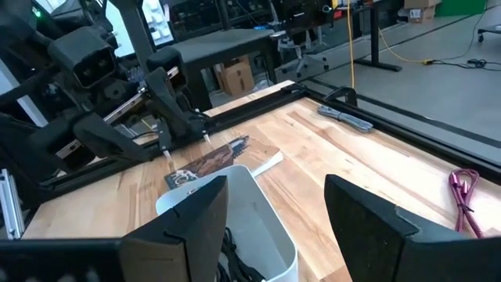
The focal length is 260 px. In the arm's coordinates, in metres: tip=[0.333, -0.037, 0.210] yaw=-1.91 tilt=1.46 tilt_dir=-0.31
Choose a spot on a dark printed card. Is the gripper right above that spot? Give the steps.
Dark printed card: pixel (210, 165)
Spot straight below the gripper: below the picture
Gap right in the picture ≈ -0.163 m
Gap up in the picture ≈ 0.371 m
Picture right, in the arm's axes = (cos(yaw), sin(yaw)) = (cos(-1.91), sin(-1.91)) = (-0.333, -0.943)
Picture up, in the arm's axes = (-sin(yaw), cos(yaw)) = (0.943, -0.333)
Move = gap right × picture right + gap up × picture up = -0.163 × (-0.333, -0.943) + 0.371 × (0.943, -0.333) = (0.404, 0.030) m
Goal = tip + move = (0.333, -0.037) + (0.404, 0.030) = (0.737, -0.007) m
Length of the move = √(0.404² + 0.030²) = 0.405 m
Lined up (within 0.02 m)? 0.405 ≥ 0.02, so no
